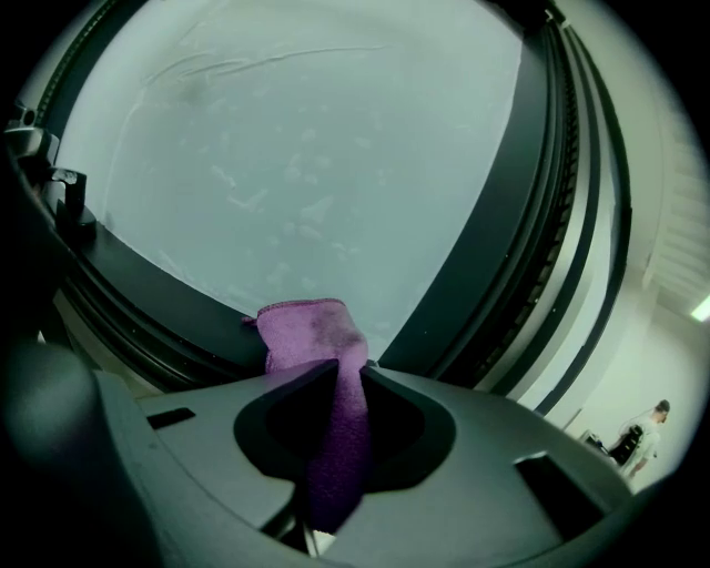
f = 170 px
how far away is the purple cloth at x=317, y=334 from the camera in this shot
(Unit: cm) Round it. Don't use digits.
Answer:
twelve centimetres
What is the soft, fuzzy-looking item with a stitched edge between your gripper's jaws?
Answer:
A purple cloth
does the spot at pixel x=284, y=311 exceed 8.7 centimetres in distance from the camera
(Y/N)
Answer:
Y
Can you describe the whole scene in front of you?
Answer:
Your gripper is holding a purple cloth near a large, pale, smudged panel with a dark frame. A person with dark hair is in the background on the right, near pale walls. The view is rounded at the edges, as if through a wide-angle lens.
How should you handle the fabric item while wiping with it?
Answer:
Grip it firmly and wipe gently
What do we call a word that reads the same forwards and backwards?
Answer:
A word that reads the same in both directions is called a palindrome.
